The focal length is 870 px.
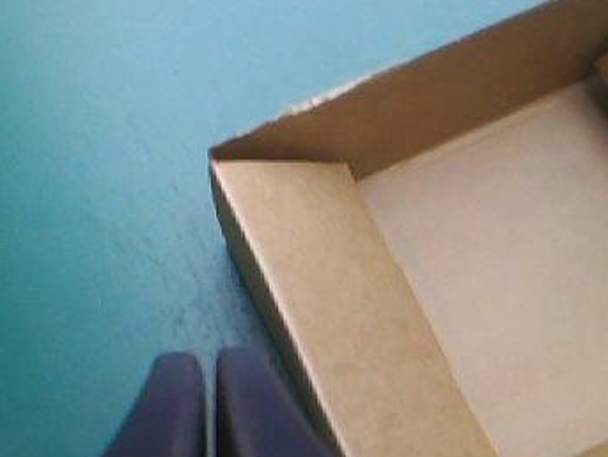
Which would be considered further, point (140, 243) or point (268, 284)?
point (140, 243)

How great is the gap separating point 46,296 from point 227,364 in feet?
1.267

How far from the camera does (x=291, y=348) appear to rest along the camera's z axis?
369 millimetres

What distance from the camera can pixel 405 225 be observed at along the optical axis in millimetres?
484

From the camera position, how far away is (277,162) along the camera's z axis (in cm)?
42.3

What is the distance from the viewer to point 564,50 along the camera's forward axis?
449mm

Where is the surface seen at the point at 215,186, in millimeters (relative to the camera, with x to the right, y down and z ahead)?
(-41, -19, 401)

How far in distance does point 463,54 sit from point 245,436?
1.091 ft

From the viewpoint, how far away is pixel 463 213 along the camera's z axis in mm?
486

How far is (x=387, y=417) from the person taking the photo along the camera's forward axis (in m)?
0.381

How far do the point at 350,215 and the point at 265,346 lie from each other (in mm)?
84

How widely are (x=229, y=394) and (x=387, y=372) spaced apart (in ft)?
0.990

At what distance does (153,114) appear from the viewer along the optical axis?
1.682 feet

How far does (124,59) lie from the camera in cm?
52.5

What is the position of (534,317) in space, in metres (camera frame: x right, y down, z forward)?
(0.115, 0.045, 0.467)

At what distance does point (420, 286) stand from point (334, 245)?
7.4 cm

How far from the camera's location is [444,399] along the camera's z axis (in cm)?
41.8

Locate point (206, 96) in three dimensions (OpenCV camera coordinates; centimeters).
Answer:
(-5.8, -7.9, 51.6)

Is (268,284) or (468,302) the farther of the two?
(468,302)

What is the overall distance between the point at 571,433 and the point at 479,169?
14.3 cm
